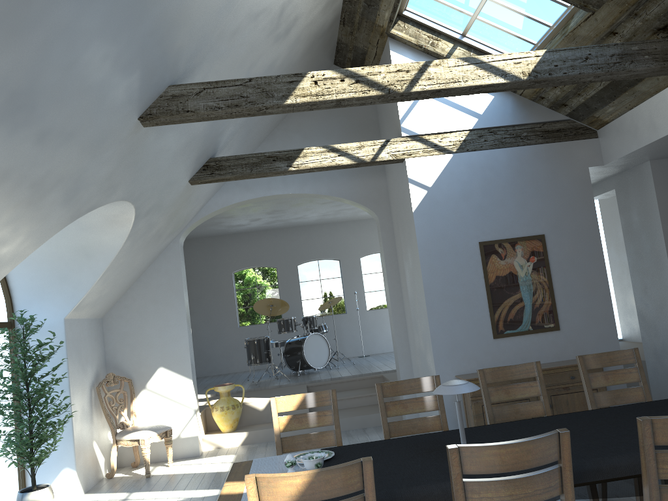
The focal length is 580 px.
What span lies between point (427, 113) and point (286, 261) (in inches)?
265

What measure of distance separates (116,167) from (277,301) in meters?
5.64

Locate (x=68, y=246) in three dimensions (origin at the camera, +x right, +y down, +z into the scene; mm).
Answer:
(-2656, -36, 5795)

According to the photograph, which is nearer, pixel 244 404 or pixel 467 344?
pixel 467 344

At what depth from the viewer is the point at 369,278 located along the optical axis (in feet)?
41.8

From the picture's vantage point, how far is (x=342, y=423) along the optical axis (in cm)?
746

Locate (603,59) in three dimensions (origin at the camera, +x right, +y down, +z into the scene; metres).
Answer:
(2.08, -1.48, 4.47)

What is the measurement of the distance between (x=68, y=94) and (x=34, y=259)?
3117mm

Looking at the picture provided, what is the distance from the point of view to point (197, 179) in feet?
20.2

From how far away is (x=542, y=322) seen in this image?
244 inches

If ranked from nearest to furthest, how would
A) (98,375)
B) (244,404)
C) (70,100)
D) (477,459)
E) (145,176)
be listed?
1. (477,459)
2. (70,100)
3. (145,176)
4. (98,375)
5. (244,404)

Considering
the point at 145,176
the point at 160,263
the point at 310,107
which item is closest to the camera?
the point at 310,107

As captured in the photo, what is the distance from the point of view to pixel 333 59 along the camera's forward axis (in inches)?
295

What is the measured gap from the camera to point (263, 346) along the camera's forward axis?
1005 centimetres

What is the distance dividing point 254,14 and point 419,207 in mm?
2702

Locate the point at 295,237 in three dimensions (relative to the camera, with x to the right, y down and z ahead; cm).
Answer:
(-85, -28, 1262)

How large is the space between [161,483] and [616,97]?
6.06 metres

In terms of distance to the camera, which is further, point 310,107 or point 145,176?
point 145,176

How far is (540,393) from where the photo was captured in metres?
4.12

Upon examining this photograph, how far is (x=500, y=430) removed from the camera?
132 inches

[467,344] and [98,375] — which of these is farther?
[98,375]

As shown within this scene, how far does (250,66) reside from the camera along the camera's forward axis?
528 centimetres

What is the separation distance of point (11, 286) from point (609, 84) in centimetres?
629
